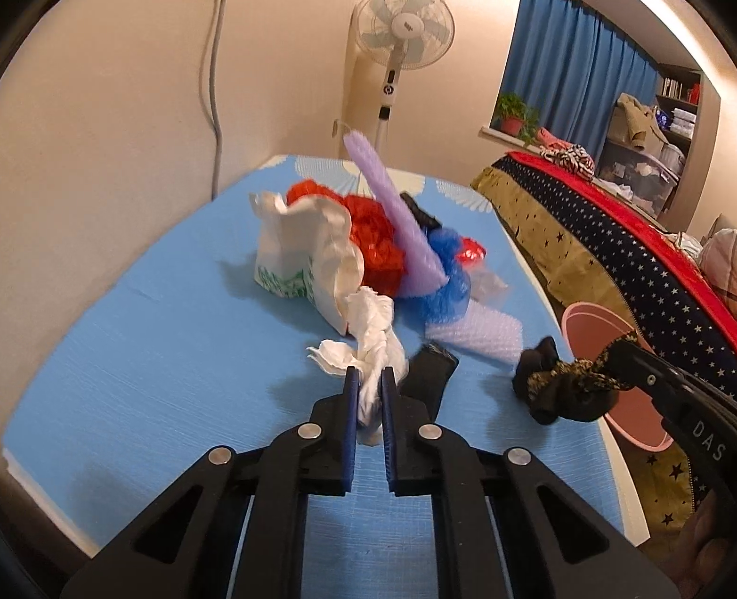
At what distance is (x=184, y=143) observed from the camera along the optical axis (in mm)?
267

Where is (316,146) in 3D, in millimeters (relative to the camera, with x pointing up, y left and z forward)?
(568, 195, 964)

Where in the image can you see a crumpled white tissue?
[373, 324]

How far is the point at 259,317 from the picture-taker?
8.73 inches

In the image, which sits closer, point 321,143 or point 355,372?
point 355,372

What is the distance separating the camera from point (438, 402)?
0.546 ft

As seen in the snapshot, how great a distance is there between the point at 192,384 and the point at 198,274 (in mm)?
124

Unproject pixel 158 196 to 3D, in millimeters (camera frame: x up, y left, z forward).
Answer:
(119, 241, 255)

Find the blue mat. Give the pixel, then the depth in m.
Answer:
(158,353), 0.170 m

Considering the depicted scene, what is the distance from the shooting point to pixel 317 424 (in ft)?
0.257

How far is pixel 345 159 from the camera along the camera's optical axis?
4.910 feet

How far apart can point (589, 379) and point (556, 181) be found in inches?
29.93

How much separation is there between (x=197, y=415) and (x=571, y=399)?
230 millimetres

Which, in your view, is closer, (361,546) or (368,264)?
(361,546)

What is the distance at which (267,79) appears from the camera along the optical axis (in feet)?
1.350

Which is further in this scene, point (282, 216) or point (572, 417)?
point (282, 216)

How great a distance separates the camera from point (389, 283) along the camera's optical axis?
230mm

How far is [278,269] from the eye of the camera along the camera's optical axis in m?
0.228

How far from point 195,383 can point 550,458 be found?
0.829 feet
